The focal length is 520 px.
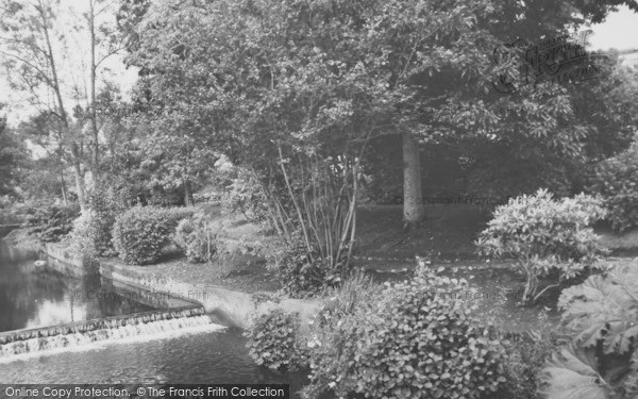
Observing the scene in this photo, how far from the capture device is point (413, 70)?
28.1 ft

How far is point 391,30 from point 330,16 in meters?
1.18

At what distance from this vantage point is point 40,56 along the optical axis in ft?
78.6

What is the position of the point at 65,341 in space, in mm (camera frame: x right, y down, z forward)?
(-4502, 2511, 9156)

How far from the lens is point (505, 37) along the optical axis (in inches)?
424

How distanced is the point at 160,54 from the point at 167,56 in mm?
128

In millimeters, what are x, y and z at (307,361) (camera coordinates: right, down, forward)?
(-157, 2268, 7238)

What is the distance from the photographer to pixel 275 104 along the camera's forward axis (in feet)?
27.0

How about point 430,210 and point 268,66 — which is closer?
point 268,66

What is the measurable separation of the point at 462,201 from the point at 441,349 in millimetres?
8467

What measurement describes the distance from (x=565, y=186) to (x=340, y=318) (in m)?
6.00

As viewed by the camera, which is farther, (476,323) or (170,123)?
(170,123)

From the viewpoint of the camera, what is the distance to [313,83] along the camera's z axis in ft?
26.4

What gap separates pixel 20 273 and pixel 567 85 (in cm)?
1807

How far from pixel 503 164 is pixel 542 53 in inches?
91.5

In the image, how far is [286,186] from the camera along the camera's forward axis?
33.1 feet

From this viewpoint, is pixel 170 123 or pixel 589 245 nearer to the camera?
pixel 589 245

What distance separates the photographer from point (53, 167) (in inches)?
1059

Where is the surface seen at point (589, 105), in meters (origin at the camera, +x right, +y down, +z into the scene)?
(5.88, -2.03, 11.21)

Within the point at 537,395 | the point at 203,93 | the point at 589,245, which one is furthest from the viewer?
the point at 203,93

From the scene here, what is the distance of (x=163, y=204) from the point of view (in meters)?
23.9

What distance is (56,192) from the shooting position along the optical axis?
3788cm

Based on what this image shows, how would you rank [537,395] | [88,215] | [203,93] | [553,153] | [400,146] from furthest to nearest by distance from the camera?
[88,215] → [400,146] → [553,153] → [203,93] → [537,395]
